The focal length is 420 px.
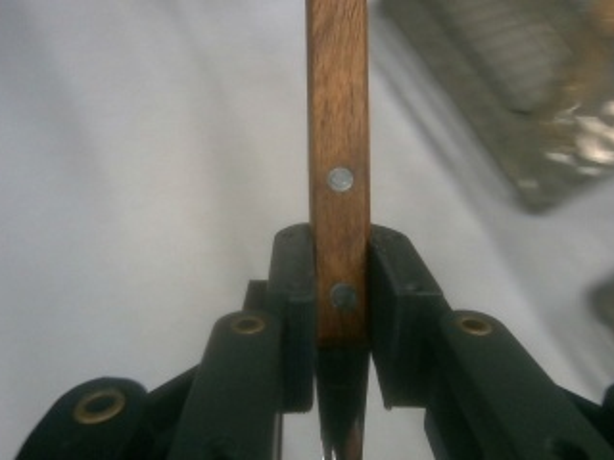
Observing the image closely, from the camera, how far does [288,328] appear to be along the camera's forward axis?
0.073 metres

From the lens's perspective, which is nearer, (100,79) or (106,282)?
(106,282)

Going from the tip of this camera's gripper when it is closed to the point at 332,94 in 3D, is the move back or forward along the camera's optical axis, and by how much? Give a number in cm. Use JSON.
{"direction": "back", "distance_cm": 2.5}

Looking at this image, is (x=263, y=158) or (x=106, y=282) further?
(x=263, y=158)

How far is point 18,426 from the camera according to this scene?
0.141 m

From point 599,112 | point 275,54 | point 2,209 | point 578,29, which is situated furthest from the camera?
point 578,29

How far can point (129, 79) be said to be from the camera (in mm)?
200

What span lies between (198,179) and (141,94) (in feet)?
0.179

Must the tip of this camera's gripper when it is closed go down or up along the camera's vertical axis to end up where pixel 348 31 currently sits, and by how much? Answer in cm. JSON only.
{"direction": "up", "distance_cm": 4.8}

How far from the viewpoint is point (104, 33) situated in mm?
209

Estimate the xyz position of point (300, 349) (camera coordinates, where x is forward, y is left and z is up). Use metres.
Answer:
(0.074, 0.001, -0.021)

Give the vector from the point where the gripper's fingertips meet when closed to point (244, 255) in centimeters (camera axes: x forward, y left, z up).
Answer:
(6.1, 3.3, -0.4)

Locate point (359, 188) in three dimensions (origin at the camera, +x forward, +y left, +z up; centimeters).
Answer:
(8.8, -1.1, 0.9)

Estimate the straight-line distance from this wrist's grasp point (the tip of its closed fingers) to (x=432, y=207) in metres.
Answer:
0.095

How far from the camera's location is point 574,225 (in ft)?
0.642

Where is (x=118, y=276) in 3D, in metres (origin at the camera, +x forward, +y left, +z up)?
(0.164, 0.075, -0.019)

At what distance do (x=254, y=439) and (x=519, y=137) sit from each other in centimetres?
17.5

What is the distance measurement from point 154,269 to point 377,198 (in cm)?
10.1

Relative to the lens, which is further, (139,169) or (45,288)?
(139,169)

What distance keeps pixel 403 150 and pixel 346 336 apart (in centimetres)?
13.3

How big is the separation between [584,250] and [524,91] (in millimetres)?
80

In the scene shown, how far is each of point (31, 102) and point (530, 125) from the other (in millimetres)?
221

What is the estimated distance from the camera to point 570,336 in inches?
6.90

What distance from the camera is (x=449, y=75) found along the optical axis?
0.203 meters

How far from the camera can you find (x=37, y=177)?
176 mm

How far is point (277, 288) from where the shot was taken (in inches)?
3.03

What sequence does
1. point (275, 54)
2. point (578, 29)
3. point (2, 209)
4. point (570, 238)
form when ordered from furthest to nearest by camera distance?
point (578, 29) → point (275, 54) → point (570, 238) → point (2, 209)
